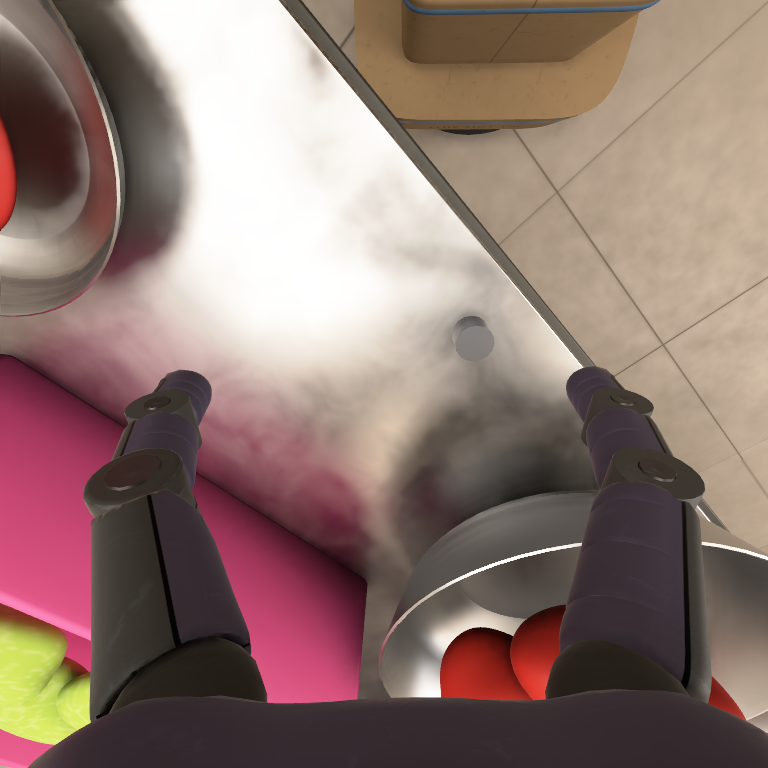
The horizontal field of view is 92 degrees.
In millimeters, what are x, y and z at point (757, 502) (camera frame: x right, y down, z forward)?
(1490, 473, 1458)

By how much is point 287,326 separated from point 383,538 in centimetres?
24.0

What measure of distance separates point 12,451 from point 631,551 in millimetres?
349

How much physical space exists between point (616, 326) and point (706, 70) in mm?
611

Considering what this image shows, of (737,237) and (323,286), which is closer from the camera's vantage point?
(323,286)

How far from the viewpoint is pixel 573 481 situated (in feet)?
1.08

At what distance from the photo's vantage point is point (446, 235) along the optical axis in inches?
9.12

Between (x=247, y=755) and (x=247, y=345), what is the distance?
0.871 feet

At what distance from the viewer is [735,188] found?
0.94 metres

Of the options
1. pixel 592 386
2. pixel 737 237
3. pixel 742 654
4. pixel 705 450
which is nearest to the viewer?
pixel 592 386

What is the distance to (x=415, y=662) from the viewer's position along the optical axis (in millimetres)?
371

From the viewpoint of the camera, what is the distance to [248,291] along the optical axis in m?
0.26

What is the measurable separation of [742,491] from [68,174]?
207.8cm

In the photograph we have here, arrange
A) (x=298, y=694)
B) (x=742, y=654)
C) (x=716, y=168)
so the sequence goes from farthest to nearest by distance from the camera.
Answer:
(x=716, y=168) > (x=742, y=654) > (x=298, y=694)

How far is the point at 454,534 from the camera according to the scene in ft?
0.97

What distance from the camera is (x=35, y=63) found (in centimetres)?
19.2

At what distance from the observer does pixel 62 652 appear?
0.975ft

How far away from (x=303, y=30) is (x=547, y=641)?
1.281 feet

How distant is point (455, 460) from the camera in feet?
1.06

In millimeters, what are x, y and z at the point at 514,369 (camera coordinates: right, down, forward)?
(99, -11, 276)

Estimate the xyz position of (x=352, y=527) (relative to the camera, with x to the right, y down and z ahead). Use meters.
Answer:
(-0.032, 0.146, 0.371)

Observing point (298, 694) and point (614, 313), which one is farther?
point (614, 313)

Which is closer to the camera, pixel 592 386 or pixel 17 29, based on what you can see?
pixel 592 386
